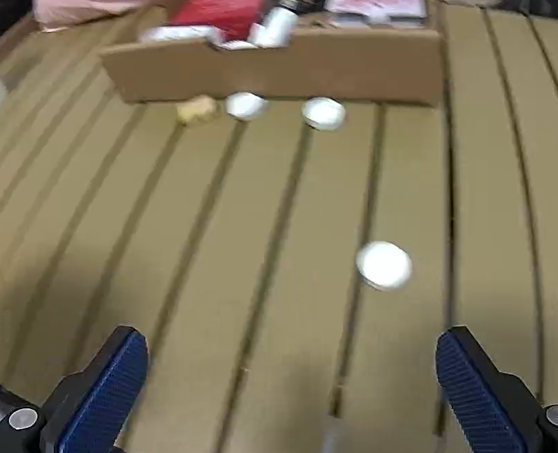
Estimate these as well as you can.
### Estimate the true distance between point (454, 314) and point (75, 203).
309mm

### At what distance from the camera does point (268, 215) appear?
296mm

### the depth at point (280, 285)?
264mm

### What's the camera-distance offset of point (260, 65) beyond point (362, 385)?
116mm

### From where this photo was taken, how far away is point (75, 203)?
338mm

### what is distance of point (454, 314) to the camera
232mm

